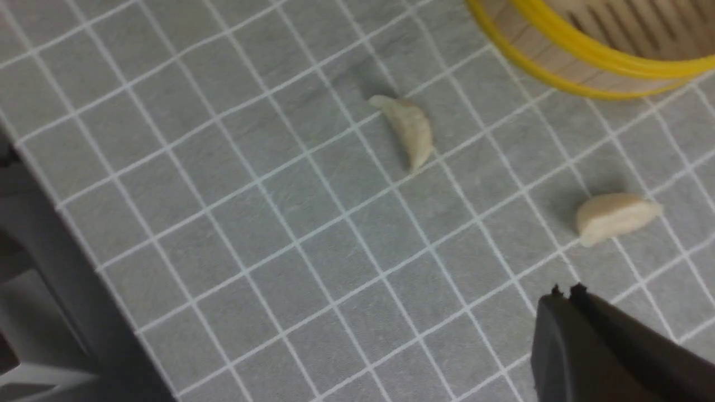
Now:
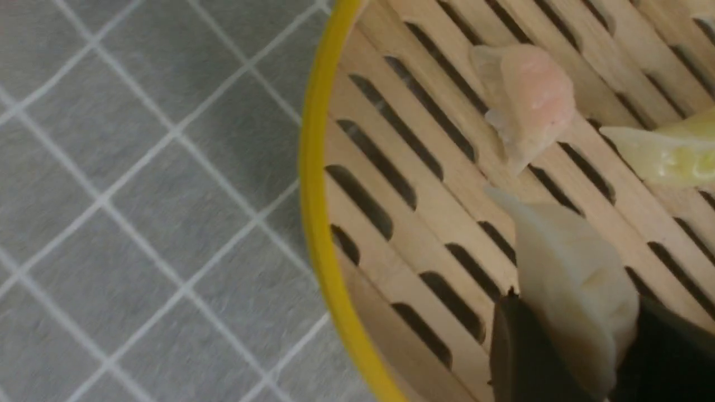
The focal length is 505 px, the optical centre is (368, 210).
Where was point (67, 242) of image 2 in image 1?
out of view
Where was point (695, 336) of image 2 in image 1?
on the gripper
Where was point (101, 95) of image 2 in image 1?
out of view
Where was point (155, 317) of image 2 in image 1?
out of view
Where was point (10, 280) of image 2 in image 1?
out of view
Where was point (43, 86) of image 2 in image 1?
out of view
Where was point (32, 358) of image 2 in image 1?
out of view
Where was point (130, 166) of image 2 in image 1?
out of view
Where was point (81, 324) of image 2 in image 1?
out of view
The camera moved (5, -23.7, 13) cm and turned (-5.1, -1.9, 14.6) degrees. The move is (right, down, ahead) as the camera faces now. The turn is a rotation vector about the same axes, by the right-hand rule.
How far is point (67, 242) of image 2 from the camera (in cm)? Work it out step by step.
In image 1: out of view, so can't triangulate
Depth: about 20.2 cm
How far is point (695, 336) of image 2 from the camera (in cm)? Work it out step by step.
In image 1: it moves with the camera, so can't triangulate
Depth: about 9.1 cm
